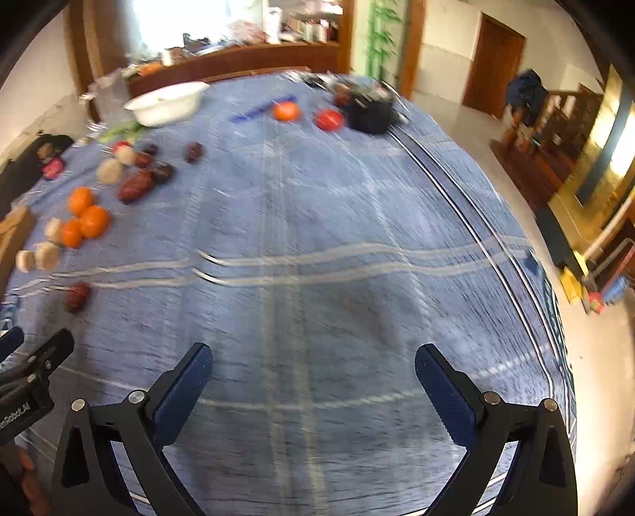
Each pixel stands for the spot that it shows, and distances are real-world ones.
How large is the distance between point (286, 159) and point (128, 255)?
0.543 ft

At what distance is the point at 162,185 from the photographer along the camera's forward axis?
204 mm

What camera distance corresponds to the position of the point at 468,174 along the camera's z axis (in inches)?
7.83

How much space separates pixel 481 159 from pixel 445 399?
8.399ft

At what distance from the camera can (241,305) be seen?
0.14 meters

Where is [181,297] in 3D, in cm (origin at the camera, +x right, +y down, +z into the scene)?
(-8.3, 1.5, 13.7)

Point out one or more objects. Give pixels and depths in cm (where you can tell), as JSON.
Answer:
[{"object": "red date", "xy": [77, 297]}, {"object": "tomato", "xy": [329, 119], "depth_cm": 23.8}, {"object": "black pot", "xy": [371, 113], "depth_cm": 22.4}]

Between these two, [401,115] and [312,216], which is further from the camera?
[401,115]

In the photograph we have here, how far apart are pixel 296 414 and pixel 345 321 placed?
56 millimetres

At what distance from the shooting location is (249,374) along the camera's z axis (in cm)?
11.4

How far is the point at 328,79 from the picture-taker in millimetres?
408

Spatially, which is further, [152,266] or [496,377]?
[152,266]

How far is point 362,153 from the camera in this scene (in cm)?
22.4

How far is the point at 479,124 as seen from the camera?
7.836 feet

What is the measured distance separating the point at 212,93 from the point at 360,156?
0.40m

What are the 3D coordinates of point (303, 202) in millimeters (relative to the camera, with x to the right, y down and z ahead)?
(-8, -54, 180)

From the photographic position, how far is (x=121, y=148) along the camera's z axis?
0.22 m

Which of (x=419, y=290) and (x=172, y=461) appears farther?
(x=419, y=290)
